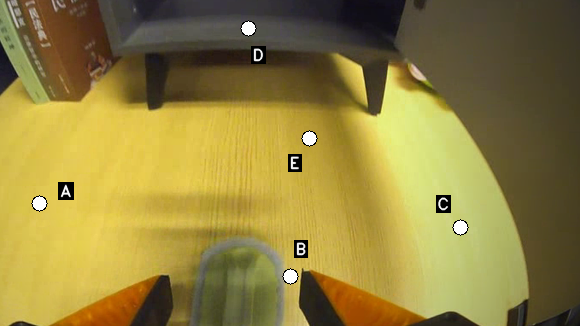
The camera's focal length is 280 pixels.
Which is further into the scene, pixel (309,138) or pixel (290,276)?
pixel (309,138)
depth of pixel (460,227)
26.7 cm
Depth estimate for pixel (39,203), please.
23.3 cm
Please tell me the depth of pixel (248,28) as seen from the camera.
28.8 cm
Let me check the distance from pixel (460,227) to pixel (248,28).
35.2 cm
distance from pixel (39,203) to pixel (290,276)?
30.4 cm
